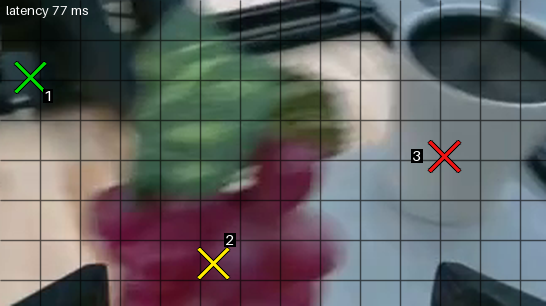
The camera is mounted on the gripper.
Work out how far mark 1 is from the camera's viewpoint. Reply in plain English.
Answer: 51.9 centimeters.
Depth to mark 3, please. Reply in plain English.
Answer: The depth is 42.0 centimeters.
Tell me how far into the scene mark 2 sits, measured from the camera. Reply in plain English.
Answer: I'd estimate 12.8 centimeters.
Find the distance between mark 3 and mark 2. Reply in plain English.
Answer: Looks like 32.5 centimeters.
